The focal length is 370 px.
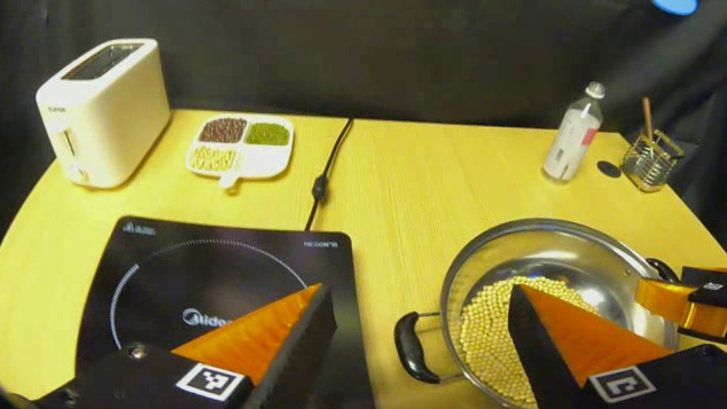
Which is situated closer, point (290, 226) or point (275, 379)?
point (275, 379)

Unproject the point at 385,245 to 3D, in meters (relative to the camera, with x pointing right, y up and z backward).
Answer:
(0.025, -0.055, -0.426)

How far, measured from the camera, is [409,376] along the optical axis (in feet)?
1.01

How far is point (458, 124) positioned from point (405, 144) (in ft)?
0.41

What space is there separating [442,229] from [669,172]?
44.0cm

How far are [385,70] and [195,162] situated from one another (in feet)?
1.07

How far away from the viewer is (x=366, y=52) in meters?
0.51

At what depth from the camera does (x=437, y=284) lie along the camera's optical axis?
39.1cm

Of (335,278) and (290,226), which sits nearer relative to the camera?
(335,278)

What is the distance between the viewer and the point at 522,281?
0.37 meters

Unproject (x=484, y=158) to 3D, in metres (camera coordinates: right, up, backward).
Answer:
(0.193, 0.080, -0.559)

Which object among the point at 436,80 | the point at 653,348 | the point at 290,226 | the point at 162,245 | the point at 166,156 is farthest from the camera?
the point at 436,80

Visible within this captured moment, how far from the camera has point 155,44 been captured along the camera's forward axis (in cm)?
43.8

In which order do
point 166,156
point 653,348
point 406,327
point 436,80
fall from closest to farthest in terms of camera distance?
1. point 653,348
2. point 406,327
3. point 166,156
4. point 436,80

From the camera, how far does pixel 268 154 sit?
500 millimetres

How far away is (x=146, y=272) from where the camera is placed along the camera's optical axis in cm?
30.7

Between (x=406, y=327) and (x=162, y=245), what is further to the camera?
(x=162, y=245)

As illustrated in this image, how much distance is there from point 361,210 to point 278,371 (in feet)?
1.21

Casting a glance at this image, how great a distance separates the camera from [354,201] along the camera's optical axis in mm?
473

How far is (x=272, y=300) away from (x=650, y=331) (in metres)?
0.37

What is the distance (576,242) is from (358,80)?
0.41m

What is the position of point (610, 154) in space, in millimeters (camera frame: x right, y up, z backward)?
(489, 94, -604)

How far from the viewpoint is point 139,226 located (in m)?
0.34
